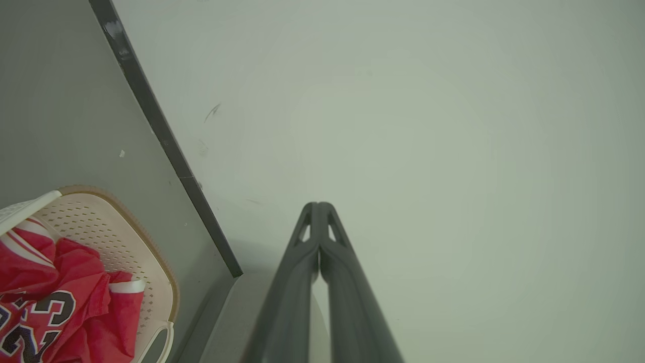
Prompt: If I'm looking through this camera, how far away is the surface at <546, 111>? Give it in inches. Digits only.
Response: 17.8

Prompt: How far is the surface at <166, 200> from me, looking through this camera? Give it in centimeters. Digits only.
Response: 59.5

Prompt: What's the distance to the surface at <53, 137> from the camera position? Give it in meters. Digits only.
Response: 0.367

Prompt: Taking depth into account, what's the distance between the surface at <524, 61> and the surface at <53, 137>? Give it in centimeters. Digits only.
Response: 80.1

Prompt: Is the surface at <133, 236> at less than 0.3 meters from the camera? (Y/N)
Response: N

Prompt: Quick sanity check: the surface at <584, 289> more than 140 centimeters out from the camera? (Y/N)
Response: N

